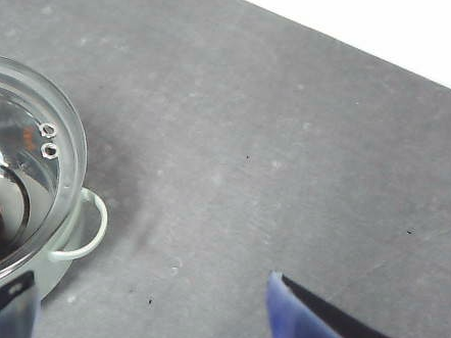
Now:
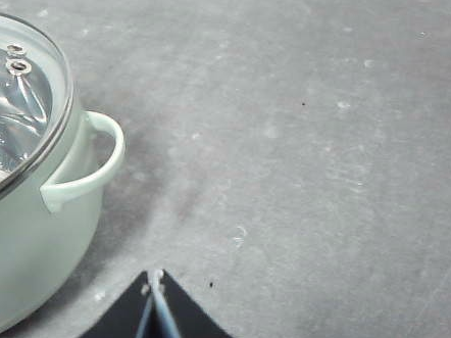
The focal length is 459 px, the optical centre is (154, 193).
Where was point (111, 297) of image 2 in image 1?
[80, 301]
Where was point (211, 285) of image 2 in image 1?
[150, 302]
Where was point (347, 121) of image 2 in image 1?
[275, 179]
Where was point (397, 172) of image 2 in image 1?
[298, 231]
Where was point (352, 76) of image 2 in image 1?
[291, 137]
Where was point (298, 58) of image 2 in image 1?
[254, 110]
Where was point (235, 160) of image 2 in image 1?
[185, 201]
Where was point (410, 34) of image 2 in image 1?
[347, 102]
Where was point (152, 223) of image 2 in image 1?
[116, 245]
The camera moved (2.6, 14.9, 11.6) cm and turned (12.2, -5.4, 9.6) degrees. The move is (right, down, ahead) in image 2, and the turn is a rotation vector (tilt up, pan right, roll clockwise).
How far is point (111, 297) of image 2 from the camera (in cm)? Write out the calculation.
In image 1: (80, 301)
Lens distortion: small
Without the rotation = (80, 301) rotated by (-12.2, 5.4, -9.6) degrees = (149, 418)
Parallax in y = 418 - 297 = 121 px
Pixels from centre = 418 - 193 = 225 px
Depth = (focal length × move down - pixels from centre × move ahead) / parallax = (459 × 14.9 - 225 × 11.6) / 121 = (6839.1 - 2610) / 121 = 4229.1 / 121 = 35.0 cm
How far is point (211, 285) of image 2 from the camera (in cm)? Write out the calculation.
In image 1: (150, 302)
Lens distortion: small
Without the rotation = (150, 302) rotated by (-12.2, 5.4, -9.6) degrees = (223, 408)
Parallax in y = 408 - 285 = 123 px
Pixels from centre = 408 - 193 = 215 px
Depth = (focal length × move down - pixels from centre × move ahead) / parallax = (459 × 14.9 - 215 × 11.6) / 123 = (6839.1 - 2494) / 123 = 4345.1 / 123 = 35.3 cm
